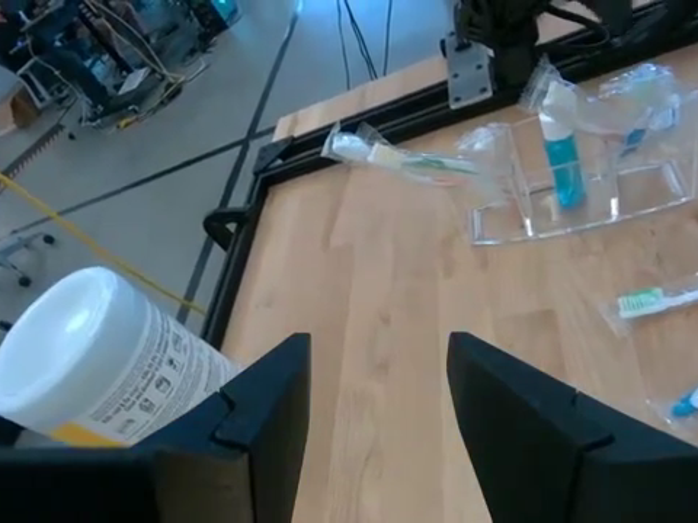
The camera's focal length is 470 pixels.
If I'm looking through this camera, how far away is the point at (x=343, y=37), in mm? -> Approximately 3104 mm
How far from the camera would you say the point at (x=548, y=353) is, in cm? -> Approximately 35.6 cm
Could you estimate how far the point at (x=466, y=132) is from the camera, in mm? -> Approximately 559 mm
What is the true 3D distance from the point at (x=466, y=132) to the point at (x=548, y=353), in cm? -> Approximately 30.1 cm
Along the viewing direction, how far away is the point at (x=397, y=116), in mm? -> Approximately 629 mm
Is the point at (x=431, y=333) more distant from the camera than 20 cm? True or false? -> True
